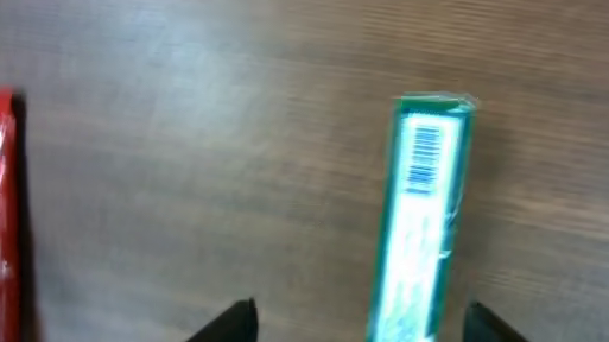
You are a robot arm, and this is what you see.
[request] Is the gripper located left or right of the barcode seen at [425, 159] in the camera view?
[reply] left
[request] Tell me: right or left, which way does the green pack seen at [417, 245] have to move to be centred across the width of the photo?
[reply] left
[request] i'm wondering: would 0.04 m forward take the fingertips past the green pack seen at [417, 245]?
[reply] yes
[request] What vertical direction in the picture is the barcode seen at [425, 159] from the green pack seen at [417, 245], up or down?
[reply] up
